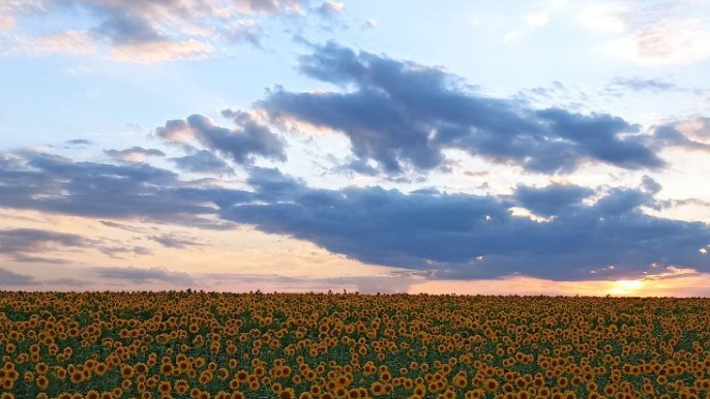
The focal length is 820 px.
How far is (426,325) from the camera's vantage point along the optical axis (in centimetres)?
2503

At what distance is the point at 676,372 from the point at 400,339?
28.8ft

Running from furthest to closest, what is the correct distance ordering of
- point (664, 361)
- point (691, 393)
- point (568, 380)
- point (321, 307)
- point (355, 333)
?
point (321, 307) > point (355, 333) > point (664, 361) > point (568, 380) > point (691, 393)

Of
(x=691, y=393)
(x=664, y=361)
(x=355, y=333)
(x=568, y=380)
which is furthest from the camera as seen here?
(x=355, y=333)

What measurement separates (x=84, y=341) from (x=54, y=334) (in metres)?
0.87

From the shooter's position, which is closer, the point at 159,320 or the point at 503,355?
the point at 503,355

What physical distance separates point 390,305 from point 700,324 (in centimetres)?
1155

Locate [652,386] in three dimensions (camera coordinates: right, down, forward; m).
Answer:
(6.07, 3.81, 16.42)

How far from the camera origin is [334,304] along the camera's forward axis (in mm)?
31595

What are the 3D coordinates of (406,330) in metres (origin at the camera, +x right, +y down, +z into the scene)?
(1.53, 3.91, 24.24)

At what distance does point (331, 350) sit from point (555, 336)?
7.22m

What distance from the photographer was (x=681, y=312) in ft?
115

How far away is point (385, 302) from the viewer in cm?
3457

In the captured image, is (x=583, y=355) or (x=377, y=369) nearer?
(x=377, y=369)

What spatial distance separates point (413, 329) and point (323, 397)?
40.3 feet

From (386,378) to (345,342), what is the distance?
686 centimetres

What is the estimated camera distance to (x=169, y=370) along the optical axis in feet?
51.2

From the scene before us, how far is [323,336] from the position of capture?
2268cm

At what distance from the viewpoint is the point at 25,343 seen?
20.5m

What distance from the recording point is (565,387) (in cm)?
1541

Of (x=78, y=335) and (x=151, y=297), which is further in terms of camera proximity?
(x=151, y=297)

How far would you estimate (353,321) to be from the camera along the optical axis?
26549mm

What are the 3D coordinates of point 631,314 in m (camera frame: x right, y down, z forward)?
(11.10, 4.63, 32.45)
